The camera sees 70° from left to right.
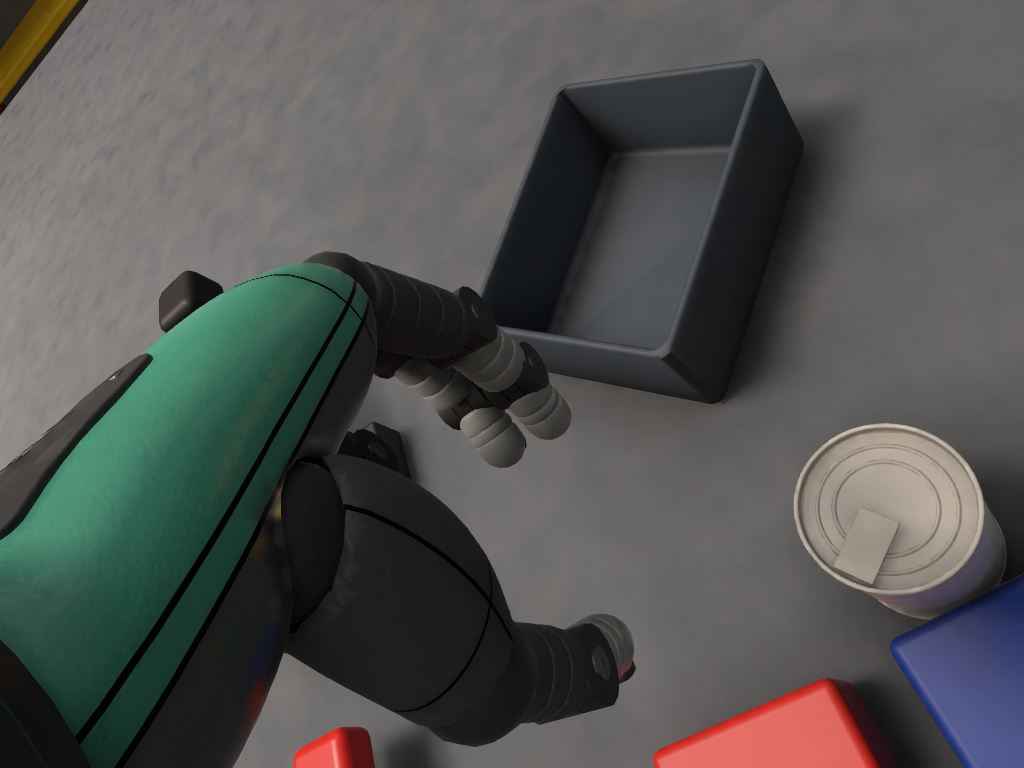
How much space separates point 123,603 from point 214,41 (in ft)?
3.943

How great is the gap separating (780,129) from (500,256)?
0.173 metres

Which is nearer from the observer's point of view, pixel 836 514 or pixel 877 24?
pixel 836 514

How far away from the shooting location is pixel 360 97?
0.765m

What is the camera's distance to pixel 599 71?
1.841ft

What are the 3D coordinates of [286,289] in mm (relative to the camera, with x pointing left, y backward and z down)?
(37, -121, -16)

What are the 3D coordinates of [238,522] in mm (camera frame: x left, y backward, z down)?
(32, -85, 16)

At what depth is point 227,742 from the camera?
0.078 metres

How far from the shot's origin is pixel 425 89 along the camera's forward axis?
697 millimetres

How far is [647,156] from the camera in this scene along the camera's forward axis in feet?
1.629

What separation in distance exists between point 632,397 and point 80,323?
882 mm

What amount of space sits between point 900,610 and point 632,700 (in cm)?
14.1

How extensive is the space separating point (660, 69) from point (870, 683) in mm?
413

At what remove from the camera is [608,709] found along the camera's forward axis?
388mm

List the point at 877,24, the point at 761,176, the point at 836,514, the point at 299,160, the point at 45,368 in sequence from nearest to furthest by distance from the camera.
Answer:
the point at 836,514 < the point at 761,176 < the point at 877,24 < the point at 299,160 < the point at 45,368

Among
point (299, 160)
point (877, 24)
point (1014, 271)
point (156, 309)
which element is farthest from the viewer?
point (156, 309)

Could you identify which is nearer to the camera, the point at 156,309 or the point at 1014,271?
the point at 1014,271

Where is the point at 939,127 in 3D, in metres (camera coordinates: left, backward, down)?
(-0.227, -0.389, -0.136)

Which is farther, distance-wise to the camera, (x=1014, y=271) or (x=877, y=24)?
(x=877, y=24)

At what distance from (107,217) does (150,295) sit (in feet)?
0.912

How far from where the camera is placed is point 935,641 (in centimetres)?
28.0

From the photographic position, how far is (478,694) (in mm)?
114

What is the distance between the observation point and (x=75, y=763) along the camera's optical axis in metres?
0.063
